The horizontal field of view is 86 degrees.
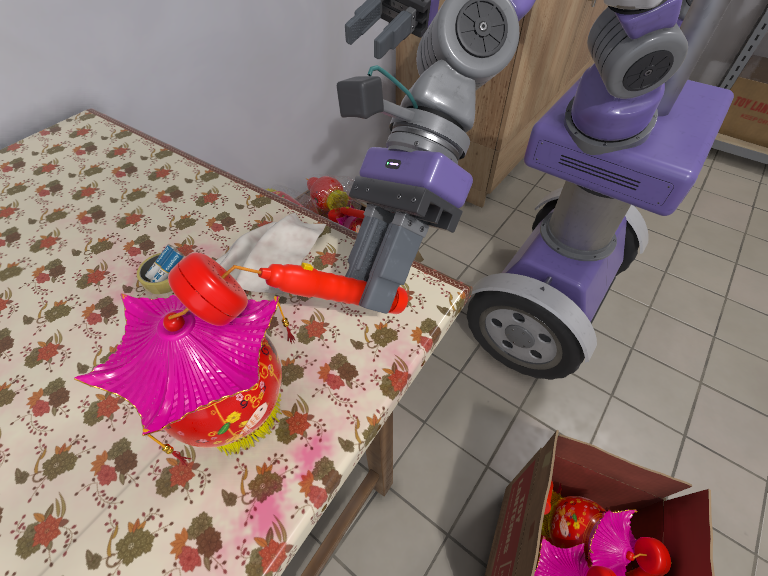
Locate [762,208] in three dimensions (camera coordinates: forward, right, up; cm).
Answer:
(172.3, 159.0, 33.4)

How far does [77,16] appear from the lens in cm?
74.8

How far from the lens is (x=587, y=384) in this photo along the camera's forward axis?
48.88 inches

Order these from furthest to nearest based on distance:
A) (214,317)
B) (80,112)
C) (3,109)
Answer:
(80,112)
(3,109)
(214,317)

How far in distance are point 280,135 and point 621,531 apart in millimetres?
1277

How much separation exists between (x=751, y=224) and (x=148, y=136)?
6.980 ft

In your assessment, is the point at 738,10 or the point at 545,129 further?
the point at 738,10

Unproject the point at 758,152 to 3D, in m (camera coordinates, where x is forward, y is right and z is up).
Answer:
(1.810, 1.653, 0.598)

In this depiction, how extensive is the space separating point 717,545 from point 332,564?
0.918 metres

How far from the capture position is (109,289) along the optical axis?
52.1cm

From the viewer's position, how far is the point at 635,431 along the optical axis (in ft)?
3.776

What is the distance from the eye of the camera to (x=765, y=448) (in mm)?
1116

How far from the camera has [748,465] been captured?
1.090 metres

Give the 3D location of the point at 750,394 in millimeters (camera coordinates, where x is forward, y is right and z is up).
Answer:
(1213, 1084, -315)

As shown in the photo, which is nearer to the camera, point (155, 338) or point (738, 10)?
point (155, 338)

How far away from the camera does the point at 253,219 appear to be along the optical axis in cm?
59.9

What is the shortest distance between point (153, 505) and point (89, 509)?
0.184 ft

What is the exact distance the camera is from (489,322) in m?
1.200

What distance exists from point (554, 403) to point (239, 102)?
122.5 cm

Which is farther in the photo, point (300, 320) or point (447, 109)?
point (300, 320)

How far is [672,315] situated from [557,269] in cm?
65.8

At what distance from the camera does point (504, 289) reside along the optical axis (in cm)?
104.6

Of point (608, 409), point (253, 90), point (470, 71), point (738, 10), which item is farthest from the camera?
point (738, 10)
